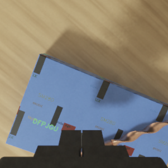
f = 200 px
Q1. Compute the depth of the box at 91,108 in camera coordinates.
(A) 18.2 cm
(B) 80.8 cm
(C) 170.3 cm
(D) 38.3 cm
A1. (A) 18.2 cm

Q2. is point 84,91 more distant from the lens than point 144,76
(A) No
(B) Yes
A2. (A) No

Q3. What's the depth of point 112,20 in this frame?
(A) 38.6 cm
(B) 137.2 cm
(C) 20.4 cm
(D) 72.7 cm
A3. (C) 20.4 cm

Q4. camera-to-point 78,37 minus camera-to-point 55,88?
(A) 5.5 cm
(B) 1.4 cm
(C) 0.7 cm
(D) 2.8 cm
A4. (D) 2.8 cm

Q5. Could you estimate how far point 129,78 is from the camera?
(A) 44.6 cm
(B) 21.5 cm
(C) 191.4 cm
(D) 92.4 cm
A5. (B) 21.5 cm

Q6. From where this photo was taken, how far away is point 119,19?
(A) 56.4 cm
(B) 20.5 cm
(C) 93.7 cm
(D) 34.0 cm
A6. (B) 20.5 cm

